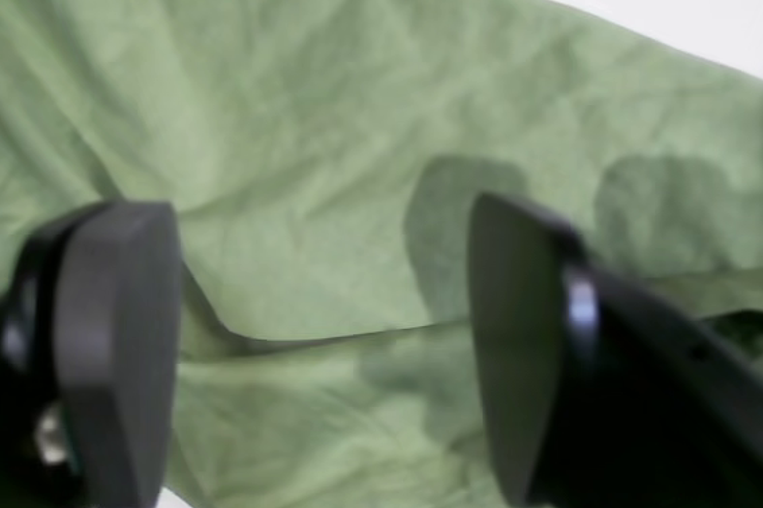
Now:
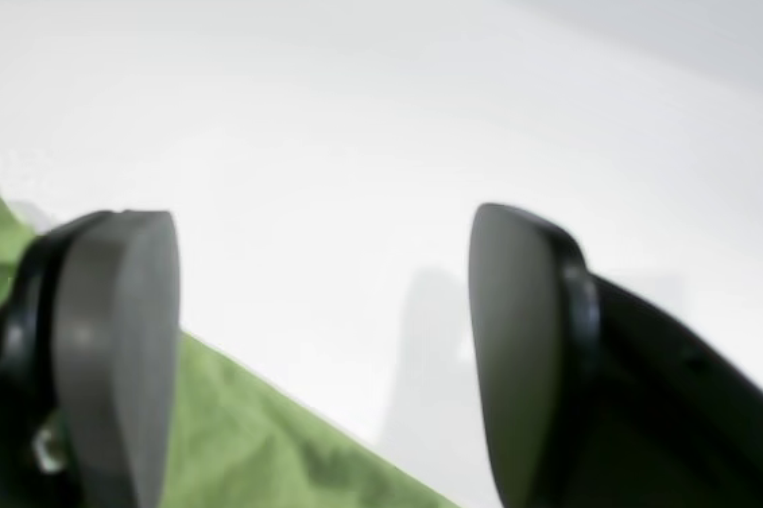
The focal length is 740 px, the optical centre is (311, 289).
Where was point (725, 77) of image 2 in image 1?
out of view
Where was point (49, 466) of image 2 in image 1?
on the gripper
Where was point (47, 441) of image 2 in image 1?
on the gripper
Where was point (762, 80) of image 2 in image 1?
out of view
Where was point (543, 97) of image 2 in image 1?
out of view
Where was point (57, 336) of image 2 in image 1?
on the gripper
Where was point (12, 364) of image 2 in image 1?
on the gripper
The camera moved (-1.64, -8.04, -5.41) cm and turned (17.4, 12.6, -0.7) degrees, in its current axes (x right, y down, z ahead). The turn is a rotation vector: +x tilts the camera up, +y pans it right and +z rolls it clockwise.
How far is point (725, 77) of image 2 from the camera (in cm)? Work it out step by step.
In image 1: out of view, so can't triangulate
Estimated depth: about 35.0 cm
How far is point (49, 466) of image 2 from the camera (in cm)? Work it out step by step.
In image 1: it moves with the camera, so can't triangulate
Estimated depth: about 8.8 cm
